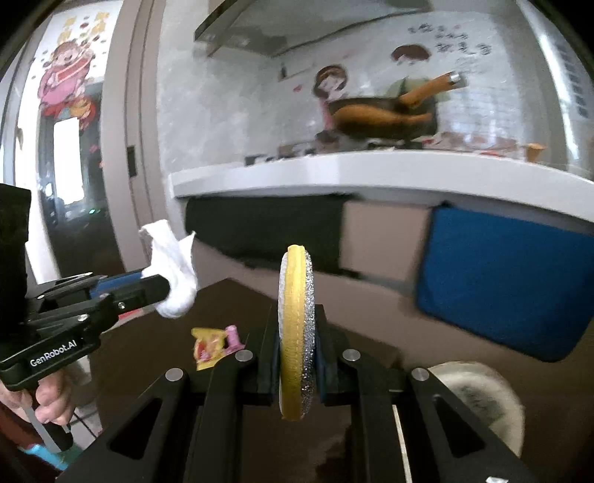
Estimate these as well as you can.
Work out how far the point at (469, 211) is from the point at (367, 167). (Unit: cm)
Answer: 16.2 cm
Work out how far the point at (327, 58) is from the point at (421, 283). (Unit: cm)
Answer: 105.3 cm
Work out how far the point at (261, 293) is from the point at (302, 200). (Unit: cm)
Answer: 32.6 cm
